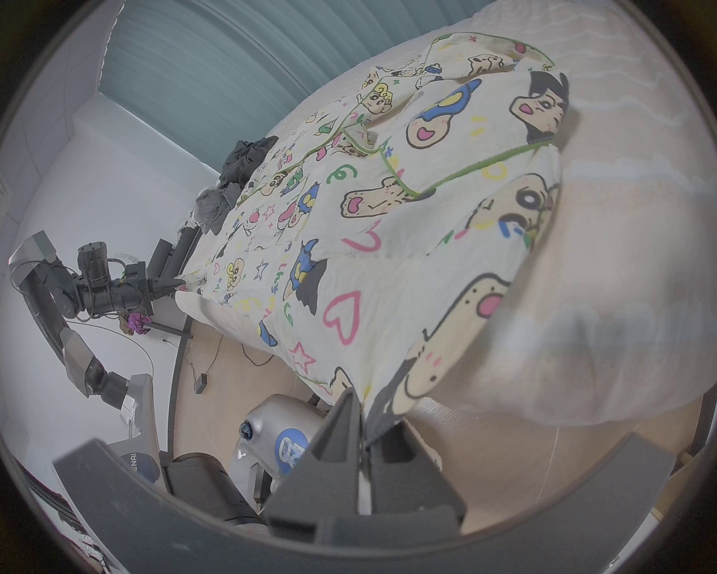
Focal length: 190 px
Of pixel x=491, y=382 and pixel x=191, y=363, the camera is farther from pixel x=191, y=363.
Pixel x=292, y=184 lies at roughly 22 cm from the camera.
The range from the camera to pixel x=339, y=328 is 9 cm.
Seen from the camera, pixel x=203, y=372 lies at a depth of 127 cm.
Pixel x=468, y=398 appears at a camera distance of 8 cm.
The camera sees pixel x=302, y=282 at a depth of 12 cm.
